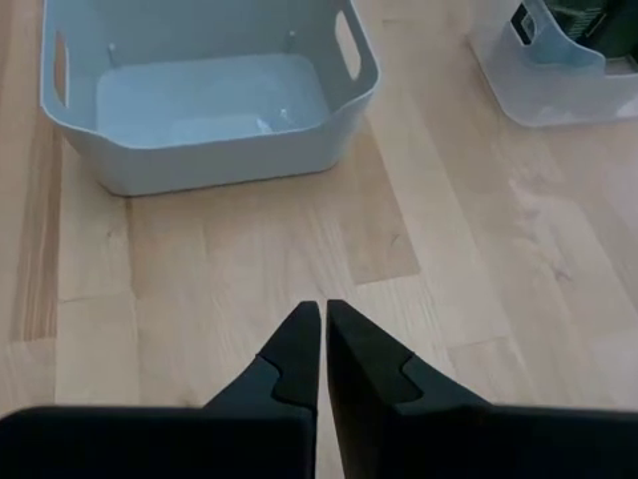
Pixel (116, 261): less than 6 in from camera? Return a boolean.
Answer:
False
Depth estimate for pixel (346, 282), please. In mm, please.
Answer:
I'd say 285 mm.
